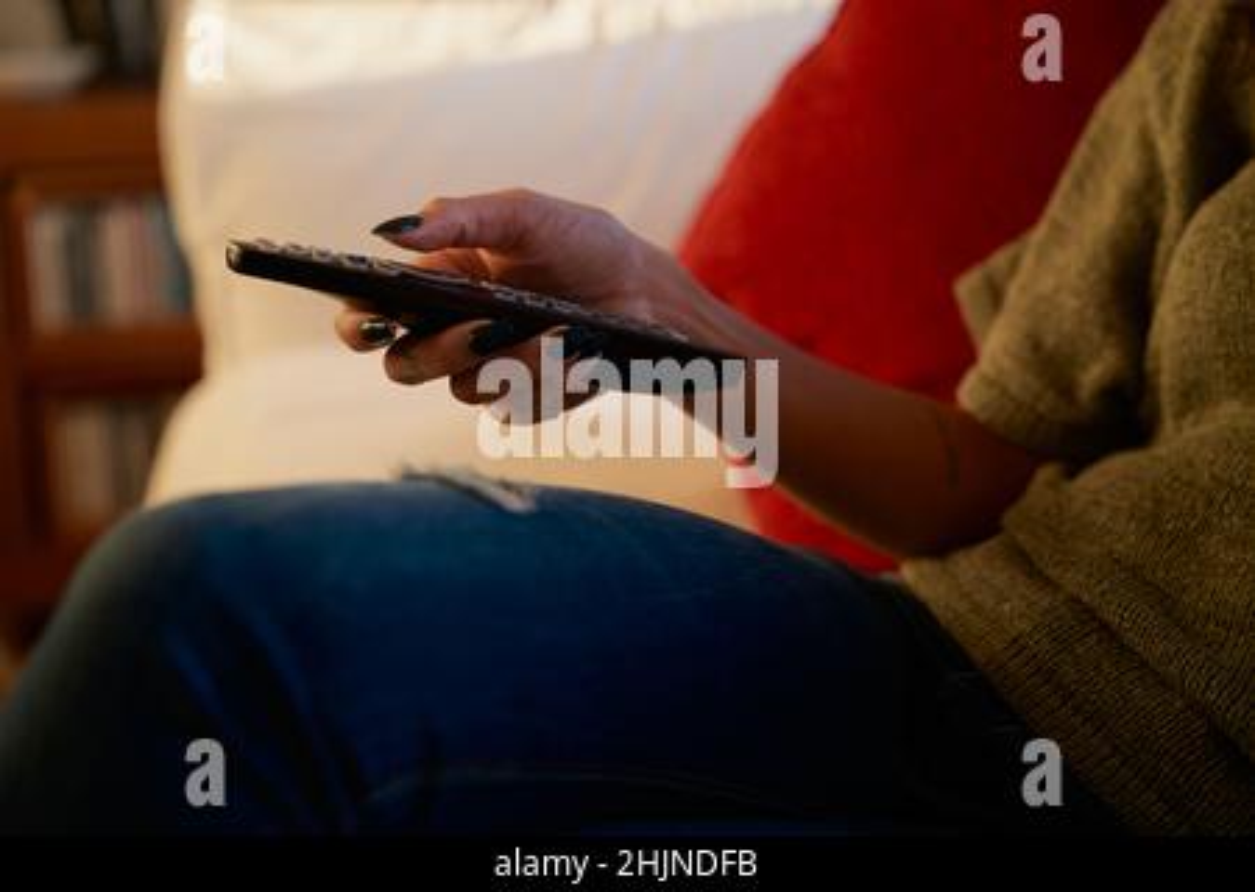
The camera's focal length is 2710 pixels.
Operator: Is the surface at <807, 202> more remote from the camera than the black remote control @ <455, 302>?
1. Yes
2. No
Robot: 1
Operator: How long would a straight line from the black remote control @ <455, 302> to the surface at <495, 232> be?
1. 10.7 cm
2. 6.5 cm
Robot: 2
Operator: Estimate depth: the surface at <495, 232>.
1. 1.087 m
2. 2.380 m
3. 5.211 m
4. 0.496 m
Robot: 1
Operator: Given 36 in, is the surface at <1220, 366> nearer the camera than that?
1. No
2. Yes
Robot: 1
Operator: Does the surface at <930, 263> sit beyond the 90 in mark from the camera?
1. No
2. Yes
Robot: 1
